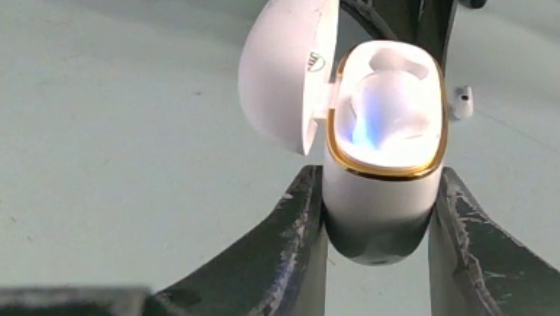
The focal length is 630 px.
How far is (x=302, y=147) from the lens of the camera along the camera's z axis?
117 millimetres

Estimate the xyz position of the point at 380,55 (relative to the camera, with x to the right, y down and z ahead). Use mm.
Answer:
(19, -19, 116)

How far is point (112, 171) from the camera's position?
396 mm

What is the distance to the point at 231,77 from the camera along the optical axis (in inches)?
17.22

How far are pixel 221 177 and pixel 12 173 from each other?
116 millimetres

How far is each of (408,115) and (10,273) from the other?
1.012 ft

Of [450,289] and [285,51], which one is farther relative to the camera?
[285,51]

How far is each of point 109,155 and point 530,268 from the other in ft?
1.128

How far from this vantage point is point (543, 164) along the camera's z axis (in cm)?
43.6

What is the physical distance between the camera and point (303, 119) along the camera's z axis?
112 millimetres

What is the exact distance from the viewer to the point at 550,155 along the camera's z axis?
1.444ft

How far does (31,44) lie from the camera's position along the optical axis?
1.412 ft

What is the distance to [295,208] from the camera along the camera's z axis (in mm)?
118

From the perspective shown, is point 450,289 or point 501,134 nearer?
point 450,289

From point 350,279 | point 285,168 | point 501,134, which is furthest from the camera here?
point 501,134

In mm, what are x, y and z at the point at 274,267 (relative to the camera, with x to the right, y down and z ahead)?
(0, 15, 90)

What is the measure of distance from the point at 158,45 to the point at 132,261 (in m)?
0.150

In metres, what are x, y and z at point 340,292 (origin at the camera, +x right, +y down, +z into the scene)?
(0.037, 0.079, 0.377)

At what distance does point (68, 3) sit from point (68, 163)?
12.2 centimetres

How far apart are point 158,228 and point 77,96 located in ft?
0.337

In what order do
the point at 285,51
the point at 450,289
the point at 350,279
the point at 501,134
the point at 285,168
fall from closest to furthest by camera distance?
the point at 450,289 < the point at 285,51 < the point at 350,279 < the point at 285,168 < the point at 501,134

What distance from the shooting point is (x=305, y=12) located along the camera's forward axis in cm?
11.7

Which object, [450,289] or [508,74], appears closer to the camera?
[450,289]
